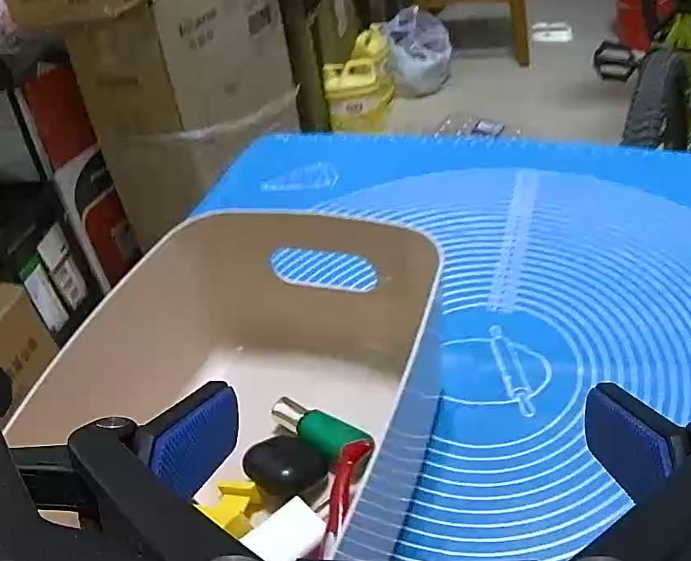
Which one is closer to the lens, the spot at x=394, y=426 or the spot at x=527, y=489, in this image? The spot at x=394, y=426
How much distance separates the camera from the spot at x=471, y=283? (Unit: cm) 50.9 cm
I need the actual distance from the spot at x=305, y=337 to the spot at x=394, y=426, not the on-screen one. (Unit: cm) 19.9 cm
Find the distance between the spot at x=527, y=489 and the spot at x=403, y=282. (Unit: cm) 15.6 cm
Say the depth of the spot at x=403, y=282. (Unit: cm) 40.9 cm
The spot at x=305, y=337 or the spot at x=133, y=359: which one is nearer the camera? The spot at x=133, y=359
